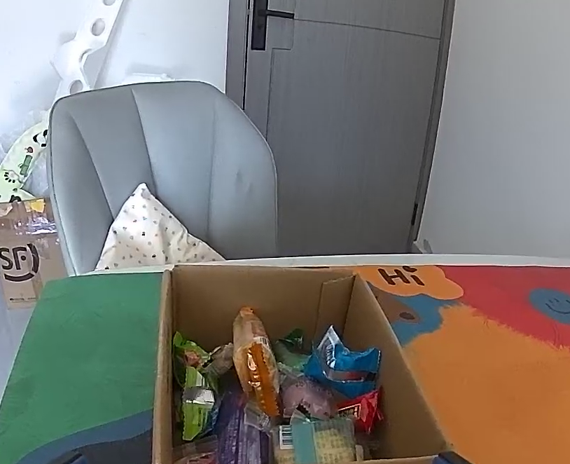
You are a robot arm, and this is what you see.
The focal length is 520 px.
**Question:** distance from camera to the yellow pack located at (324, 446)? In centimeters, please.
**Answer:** 29.5 cm

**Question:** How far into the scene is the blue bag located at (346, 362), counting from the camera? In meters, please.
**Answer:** 0.355 m

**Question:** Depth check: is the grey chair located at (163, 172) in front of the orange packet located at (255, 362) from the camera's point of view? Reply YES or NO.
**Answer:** NO

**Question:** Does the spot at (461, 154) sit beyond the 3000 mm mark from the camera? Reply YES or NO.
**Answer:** NO

